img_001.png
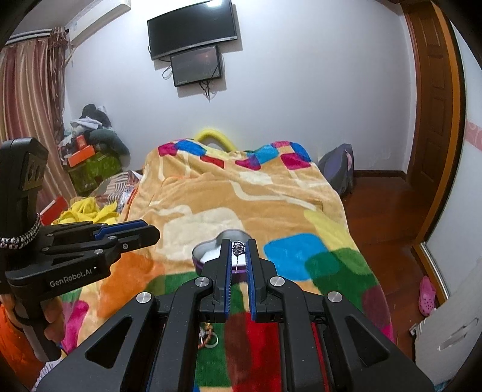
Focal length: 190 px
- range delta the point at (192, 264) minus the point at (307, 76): -87.2 cm
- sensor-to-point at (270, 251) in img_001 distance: 30.2 cm
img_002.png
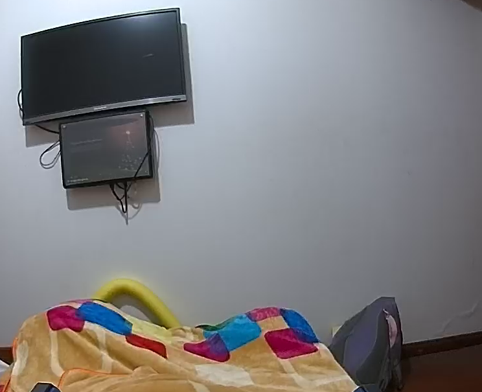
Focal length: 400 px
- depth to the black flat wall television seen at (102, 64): 159.7 cm
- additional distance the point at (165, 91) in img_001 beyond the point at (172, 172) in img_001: 63.0 cm
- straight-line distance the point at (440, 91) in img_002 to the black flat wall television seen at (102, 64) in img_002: 160.0 cm
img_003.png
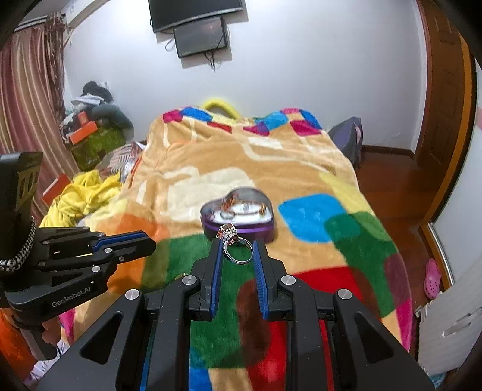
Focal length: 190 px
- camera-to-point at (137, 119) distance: 155.9 cm
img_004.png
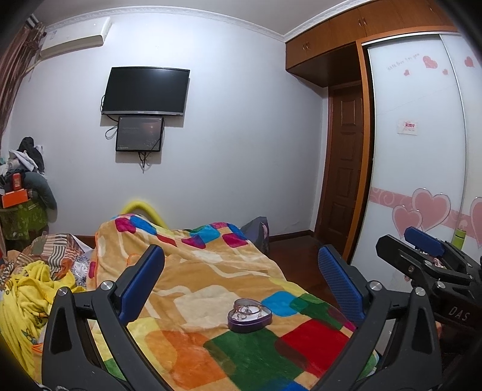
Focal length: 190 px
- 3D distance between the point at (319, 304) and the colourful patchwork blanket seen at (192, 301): 35.5 cm
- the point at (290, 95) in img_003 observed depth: 129.6 cm
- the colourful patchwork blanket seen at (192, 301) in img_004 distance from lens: 42.6 cm
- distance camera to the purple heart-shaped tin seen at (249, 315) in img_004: 36.5 cm
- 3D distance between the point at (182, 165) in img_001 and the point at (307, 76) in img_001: 124.7 cm
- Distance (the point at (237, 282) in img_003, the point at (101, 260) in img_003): 14.5 cm
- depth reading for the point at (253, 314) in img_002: 104.0 cm
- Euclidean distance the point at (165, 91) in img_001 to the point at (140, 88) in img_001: 27.4 cm
